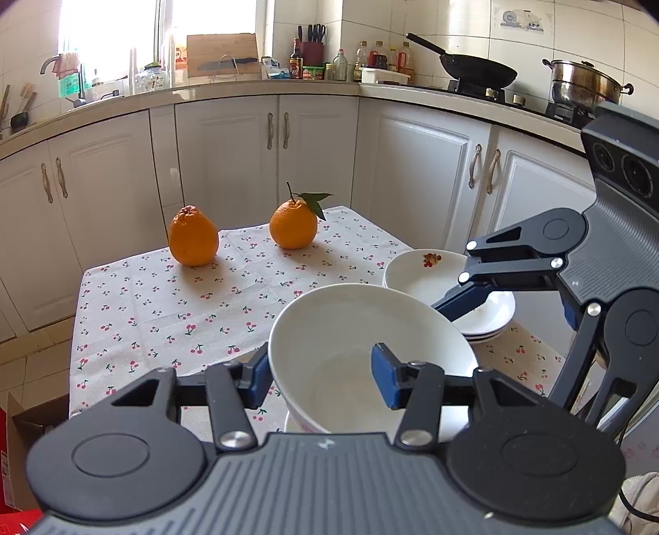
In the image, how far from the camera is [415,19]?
1.200 metres

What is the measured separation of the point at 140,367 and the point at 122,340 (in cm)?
5.6

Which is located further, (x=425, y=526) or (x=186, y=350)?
(x=186, y=350)

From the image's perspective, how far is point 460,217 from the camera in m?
0.949

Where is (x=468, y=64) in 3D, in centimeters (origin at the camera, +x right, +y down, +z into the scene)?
(50.4, -75.1, 80.5)

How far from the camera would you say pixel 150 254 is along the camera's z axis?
1.572 ft

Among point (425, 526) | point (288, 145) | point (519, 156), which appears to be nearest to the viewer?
point (425, 526)

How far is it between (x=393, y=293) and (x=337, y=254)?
328 millimetres

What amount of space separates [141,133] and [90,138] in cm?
18.2

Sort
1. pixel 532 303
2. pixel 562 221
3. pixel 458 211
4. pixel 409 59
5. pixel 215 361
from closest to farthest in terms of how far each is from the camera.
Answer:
pixel 562 221 < pixel 215 361 < pixel 532 303 < pixel 458 211 < pixel 409 59

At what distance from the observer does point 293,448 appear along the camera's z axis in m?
0.055

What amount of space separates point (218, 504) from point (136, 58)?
1550 mm

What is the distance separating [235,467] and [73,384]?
0.353 meters

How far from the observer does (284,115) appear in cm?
104.1

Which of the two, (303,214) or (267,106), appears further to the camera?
(267,106)

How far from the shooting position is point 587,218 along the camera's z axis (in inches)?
5.15

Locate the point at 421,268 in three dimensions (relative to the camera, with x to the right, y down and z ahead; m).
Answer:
(0.142, -0.013, 0.446)

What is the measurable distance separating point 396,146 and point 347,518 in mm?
1216

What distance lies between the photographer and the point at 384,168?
3.905ft

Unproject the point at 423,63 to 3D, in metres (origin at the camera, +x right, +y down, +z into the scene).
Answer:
(0.524, -1.149, 1.300)

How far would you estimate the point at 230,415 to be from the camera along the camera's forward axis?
0.070 m

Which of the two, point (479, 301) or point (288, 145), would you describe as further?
point (288, 145)

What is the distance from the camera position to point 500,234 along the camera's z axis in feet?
0.589
